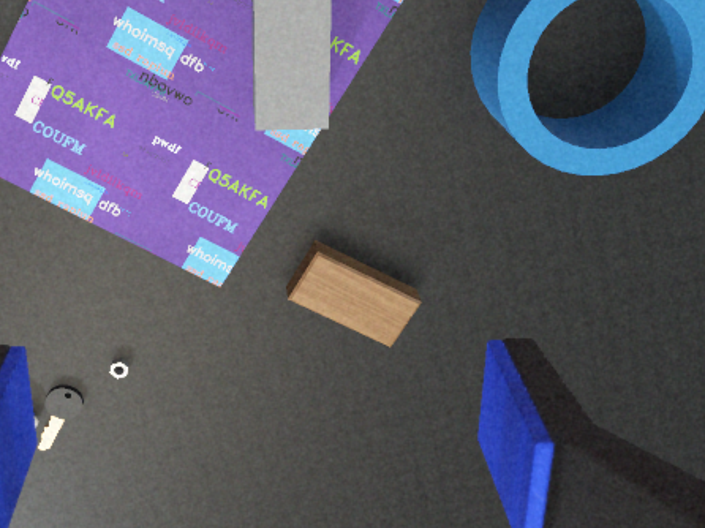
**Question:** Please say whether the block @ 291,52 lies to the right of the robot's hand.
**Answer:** yes

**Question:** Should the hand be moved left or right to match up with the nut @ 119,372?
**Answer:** left

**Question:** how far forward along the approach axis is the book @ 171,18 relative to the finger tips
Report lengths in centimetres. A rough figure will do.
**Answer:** 30 centimetres

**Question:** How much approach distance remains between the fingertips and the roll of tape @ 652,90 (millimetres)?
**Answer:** 295 millimetres

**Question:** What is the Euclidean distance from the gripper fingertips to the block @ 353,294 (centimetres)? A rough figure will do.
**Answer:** 34 centimetres

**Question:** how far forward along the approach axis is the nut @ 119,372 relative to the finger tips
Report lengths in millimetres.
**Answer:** 308 millimetres

